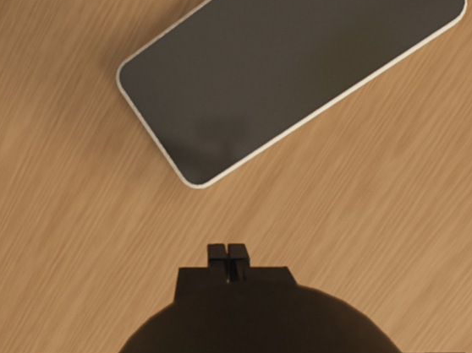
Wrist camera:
### Does the phone @ x=280, y=53 lie left or right of the jaws?
right

### how much further forward from the fingertips to the phone @ x=280, y=53
Give it in inches. A rough figure will do.
1 inch

### Does the end effector need a leftward or rightward shift to align with the point at x=9, y=252?
left

### What is the fingertip distance to the point at x=360, y=274, in inches? A rough figure will do.
3 inches

### Would a 3.6 inches advance of the TCP along its approach vector fall short of the point at x=9, y=252?
no

